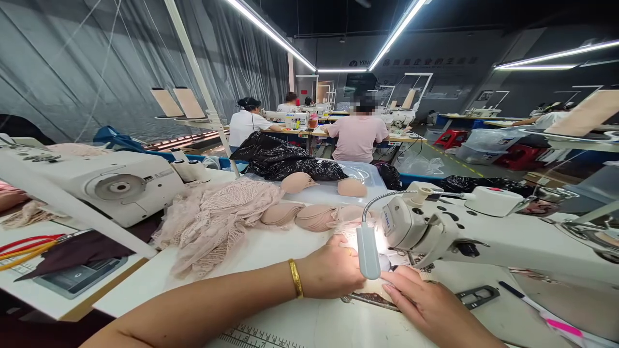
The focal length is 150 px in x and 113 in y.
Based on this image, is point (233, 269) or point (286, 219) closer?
point (233, 269)

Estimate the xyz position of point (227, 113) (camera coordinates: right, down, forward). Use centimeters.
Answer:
(-164.9, -161.6, 303.0)

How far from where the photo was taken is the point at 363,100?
4791 millimetres

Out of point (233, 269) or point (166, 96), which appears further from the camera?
point (166, 96)

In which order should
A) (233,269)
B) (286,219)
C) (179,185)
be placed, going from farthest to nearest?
(179,185), (286,219), (233,269)

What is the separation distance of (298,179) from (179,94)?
1.570ft

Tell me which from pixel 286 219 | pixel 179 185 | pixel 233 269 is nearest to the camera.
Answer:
pixel 233 269

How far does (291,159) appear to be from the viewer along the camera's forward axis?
0.592 metres

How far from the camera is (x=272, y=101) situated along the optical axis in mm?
4126

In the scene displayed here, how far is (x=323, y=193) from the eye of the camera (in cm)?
52.6

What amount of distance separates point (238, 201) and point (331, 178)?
0.326 meters

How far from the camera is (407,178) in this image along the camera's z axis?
0.785 meters

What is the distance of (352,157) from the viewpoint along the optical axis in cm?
127.9

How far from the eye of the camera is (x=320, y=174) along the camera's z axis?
0.561 metres

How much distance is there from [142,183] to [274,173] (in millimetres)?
341

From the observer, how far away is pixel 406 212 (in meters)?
0.196

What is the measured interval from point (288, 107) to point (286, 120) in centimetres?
80.7

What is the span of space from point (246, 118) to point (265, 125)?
16.8 centimetres

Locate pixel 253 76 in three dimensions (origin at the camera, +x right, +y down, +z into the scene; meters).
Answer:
(-1.197, -2.803, 3.226)

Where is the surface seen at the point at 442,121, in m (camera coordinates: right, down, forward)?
(3.172, -1.664, 3.568)

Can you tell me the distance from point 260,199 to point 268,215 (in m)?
0.074

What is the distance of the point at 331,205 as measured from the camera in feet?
1.493
